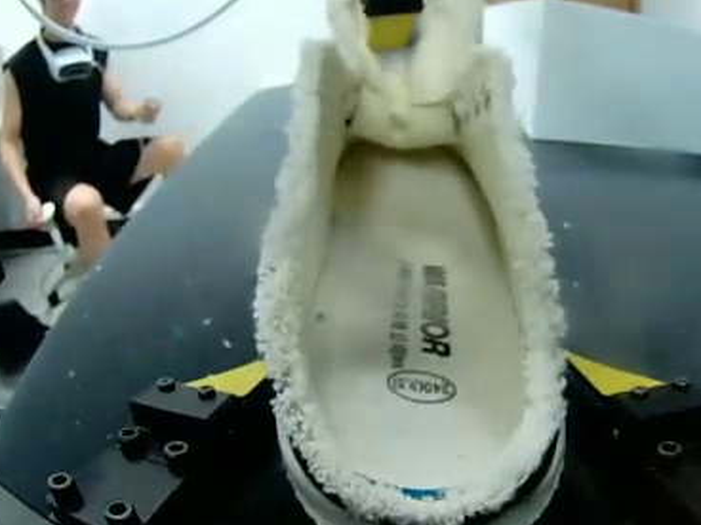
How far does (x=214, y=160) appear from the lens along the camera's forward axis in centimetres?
35.1

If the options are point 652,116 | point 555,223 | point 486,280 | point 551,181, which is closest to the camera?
point 486,280

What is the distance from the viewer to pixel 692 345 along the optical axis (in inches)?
4.74

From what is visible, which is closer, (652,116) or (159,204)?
(159,204)

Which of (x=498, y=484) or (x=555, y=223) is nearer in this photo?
(x=498, y=484)

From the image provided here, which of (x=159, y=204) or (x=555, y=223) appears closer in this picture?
(x=555, y=223)

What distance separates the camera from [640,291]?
0.154 metres

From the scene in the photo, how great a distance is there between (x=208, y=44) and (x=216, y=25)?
0.086 metres

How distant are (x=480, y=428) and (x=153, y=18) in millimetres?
1891

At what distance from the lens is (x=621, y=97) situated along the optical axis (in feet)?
1.002

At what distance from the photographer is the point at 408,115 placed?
15.7 centimetres

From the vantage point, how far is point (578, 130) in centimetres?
33.6

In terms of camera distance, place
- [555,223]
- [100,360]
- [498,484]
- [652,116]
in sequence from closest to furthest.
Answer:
1. [498,484]
2. [100,360]
3. [555,223]
4. [652,116]

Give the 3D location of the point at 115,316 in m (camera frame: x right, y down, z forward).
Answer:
(-0.116, 0.029, 0.172)

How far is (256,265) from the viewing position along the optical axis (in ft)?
0.661

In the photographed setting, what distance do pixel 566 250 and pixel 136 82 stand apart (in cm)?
189.4

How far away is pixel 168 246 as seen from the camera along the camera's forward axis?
224mm

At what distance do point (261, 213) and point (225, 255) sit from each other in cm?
4.9

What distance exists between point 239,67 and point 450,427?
1.692 metres

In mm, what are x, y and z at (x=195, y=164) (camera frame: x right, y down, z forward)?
(-146, -85, 346)

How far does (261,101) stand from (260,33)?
1.069m

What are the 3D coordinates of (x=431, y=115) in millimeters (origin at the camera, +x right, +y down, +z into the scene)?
(32, -61, 156)

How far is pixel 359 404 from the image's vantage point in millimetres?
90
